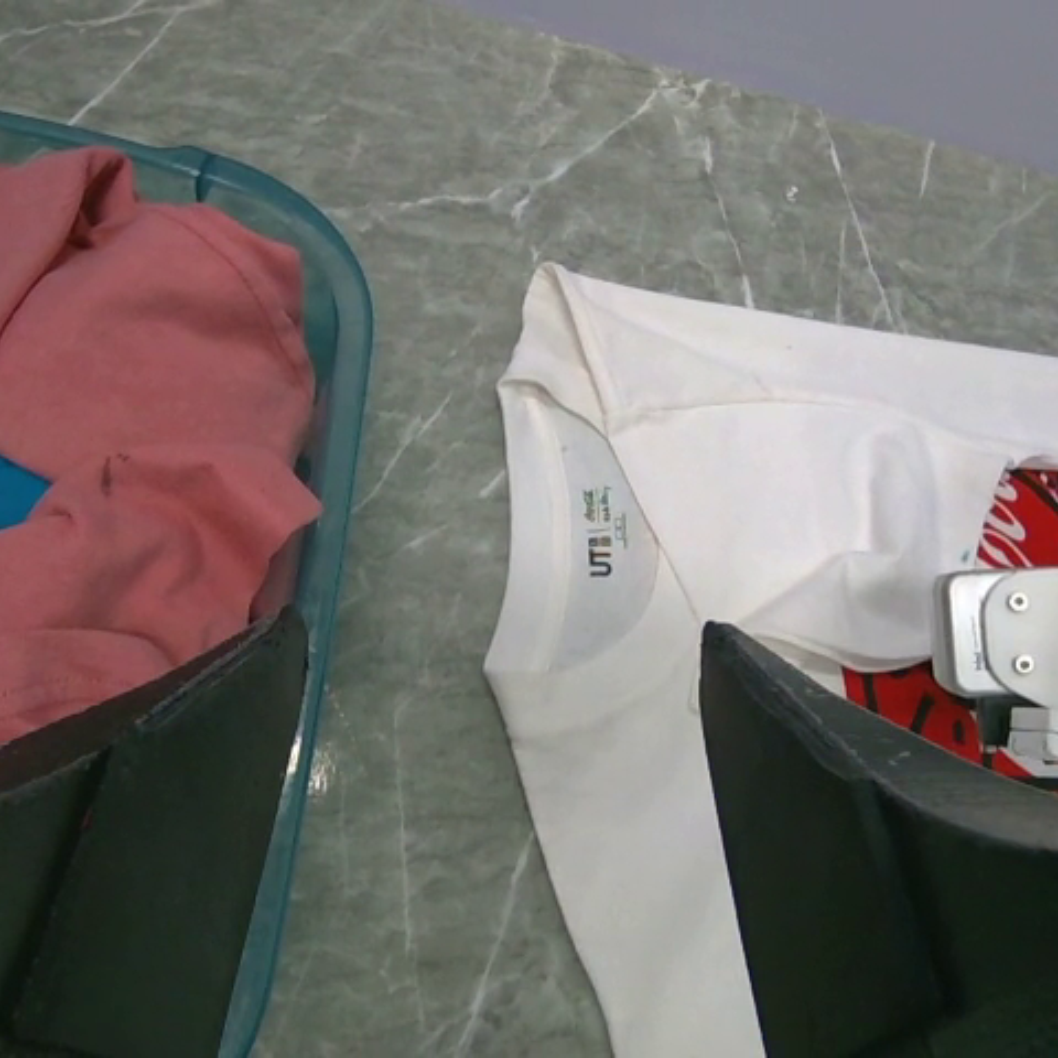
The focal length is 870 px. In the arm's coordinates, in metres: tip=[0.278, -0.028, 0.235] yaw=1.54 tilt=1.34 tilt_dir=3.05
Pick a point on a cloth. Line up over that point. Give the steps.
Cloth: at (31, 314)
Where the gripper would land: (367, 812)
Offset right in the picture: about -0.129 m
Offset up in the picture: about 0.127 m
Picture right, in the arm's axes = (cos(yaw), sin(yaw)) = (cos(1.54), sin(1.54)) = (0.031, 1.000)
Picture up, in the arm's axes = (-sin(yaw), cos(yaw)) = (-1.000, 0.031)
Move = offset right * picture right + offset up * picture up = -0.129 * (0.031, 1.000) + 0.127 * (-1.000, 0.031) = (-0.131, -0.125) m
Goal = tip + move = (0.278, -0.028) + (-0.131, -0.125) = (0.147, -0.153) m
Length of the move = sqrt((-0.131)^2 + (-0.125)^2) = 0.181 m
Lined up before moving (within 0.02 m)? 0.181 >= 0.02, so no
